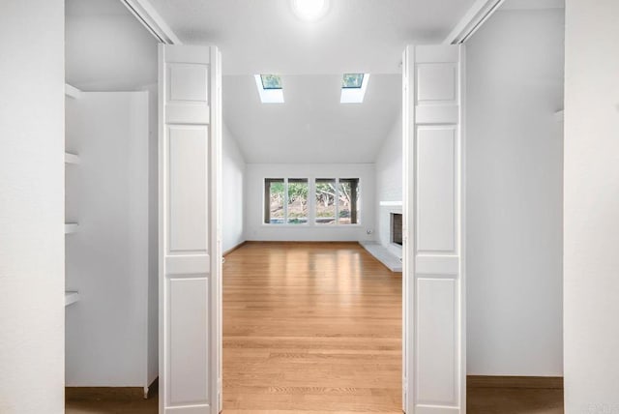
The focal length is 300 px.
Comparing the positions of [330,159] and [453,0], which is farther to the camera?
[330,159]

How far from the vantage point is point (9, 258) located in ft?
2.66

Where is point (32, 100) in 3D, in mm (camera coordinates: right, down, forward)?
(-791, -305, 869)

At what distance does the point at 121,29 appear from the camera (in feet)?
7.15

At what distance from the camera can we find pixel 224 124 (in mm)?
7449

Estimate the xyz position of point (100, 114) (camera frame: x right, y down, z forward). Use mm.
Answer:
(-1430, -631, 2078)

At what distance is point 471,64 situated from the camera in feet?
7.20

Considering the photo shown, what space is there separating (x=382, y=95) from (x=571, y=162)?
6.01 metres

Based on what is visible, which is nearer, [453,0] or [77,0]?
[453,0]

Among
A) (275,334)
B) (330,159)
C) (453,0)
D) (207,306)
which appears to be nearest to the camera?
(453,0)

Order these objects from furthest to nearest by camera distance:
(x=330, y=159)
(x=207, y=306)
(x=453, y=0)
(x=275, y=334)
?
(x=330, y=159) > (x=275, y=334) > (x=207, y=306) > (x=453, y=0)

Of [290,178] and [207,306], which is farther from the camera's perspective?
[290,178]

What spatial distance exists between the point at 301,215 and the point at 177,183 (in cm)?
823

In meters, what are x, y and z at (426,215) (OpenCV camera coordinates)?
(0.73, 0.05, 1.91)

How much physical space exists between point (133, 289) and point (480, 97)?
2790 mm

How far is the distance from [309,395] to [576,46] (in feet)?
7.42

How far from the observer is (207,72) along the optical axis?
6.15ft

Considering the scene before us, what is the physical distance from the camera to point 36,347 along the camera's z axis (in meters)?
0.88

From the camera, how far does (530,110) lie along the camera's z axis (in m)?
2.17

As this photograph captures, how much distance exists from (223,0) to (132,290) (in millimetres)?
1900

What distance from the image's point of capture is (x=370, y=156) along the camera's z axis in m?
9.29

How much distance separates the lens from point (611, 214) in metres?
0.87

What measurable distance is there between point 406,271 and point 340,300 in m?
2.21
